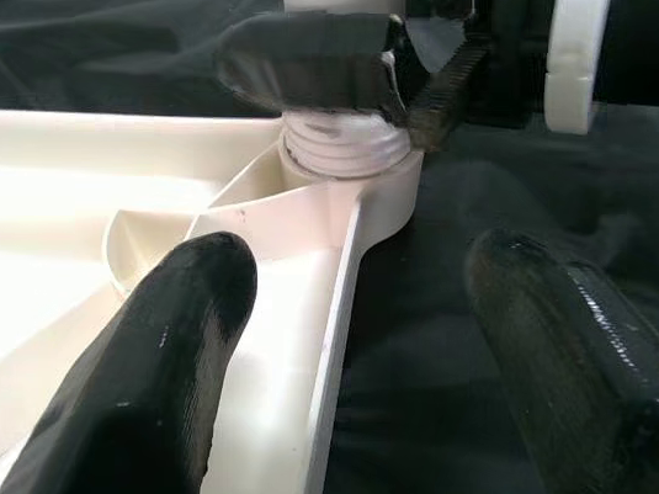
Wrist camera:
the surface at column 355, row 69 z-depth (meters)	0.12
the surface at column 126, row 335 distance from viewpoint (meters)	0.06
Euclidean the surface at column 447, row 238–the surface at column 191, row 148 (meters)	0.11
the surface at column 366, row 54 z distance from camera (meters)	0.11
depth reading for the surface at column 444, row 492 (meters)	0.13
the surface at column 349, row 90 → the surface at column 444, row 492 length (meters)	0.11
